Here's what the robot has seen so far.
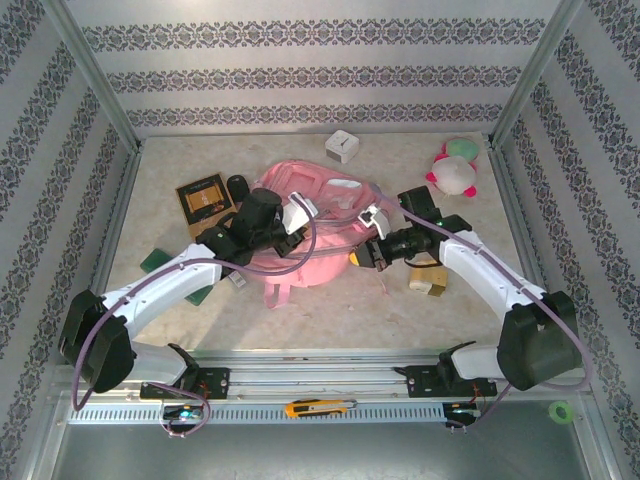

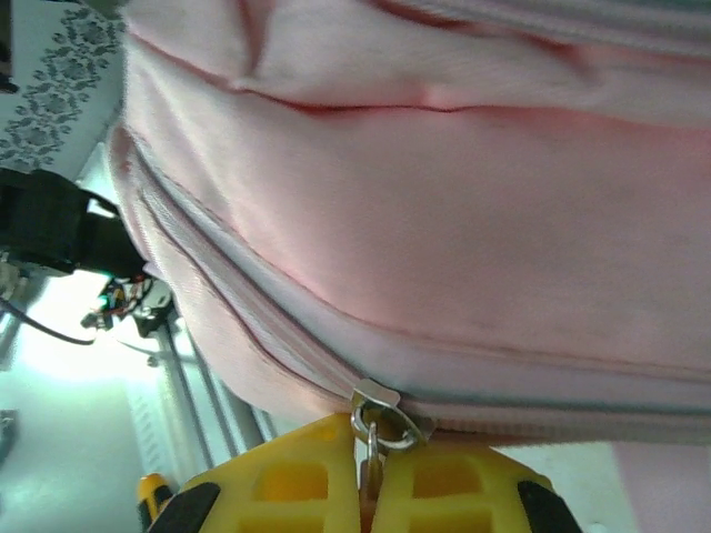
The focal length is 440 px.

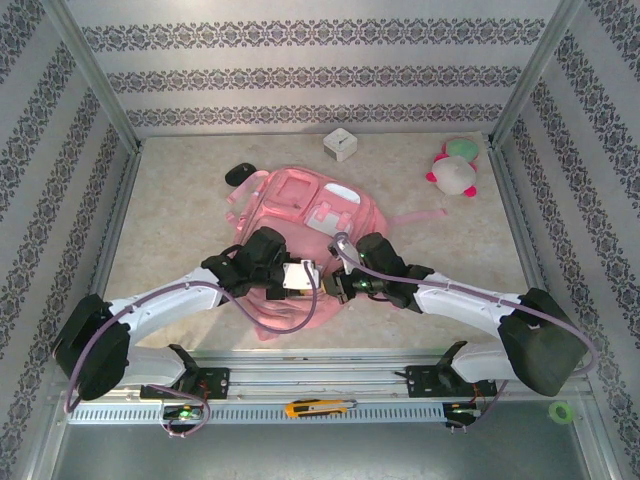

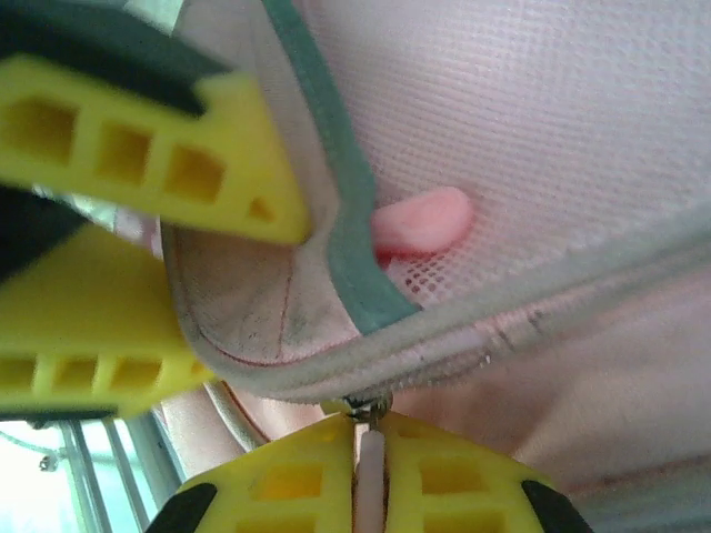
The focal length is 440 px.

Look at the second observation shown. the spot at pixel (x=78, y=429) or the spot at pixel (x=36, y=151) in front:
The spot at pixel (x=78, y=429).
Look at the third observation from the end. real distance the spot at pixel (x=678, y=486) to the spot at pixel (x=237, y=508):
19.8 cm.
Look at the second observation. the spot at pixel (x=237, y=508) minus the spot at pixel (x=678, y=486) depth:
-11.9 cm.
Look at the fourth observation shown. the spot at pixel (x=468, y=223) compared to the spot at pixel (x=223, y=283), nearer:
The spot at pixel (x=468, y=223).
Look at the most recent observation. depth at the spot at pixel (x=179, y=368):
10.0 cm.
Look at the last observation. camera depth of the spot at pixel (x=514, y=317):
6.6 cm.
